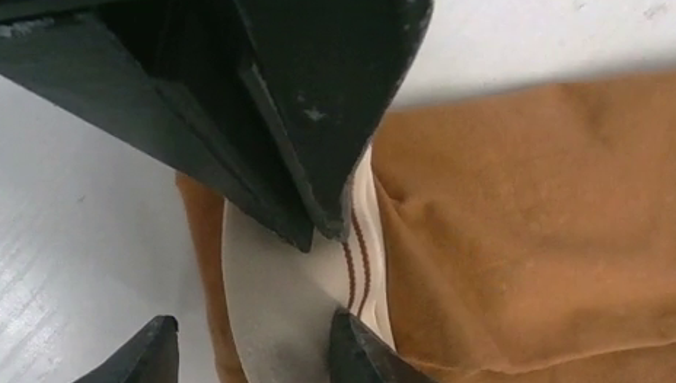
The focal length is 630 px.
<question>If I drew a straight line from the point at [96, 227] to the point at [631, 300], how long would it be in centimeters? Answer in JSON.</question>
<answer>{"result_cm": 14.2}</answer>
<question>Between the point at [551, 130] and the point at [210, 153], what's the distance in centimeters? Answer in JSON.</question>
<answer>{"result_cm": 10.4}</answer>
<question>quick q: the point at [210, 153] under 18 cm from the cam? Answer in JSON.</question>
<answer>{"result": true}</answer>
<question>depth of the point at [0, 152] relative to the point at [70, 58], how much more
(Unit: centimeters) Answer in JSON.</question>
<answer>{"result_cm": 5.7}</answer>
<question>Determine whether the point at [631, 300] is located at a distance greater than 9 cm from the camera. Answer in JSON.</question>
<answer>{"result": true}</answer>
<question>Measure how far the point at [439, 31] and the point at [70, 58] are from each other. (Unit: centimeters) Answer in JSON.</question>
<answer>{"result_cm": 11.1}</answer>
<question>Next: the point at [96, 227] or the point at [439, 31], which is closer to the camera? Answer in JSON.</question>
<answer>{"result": "point at [96, 227]"}</answer>
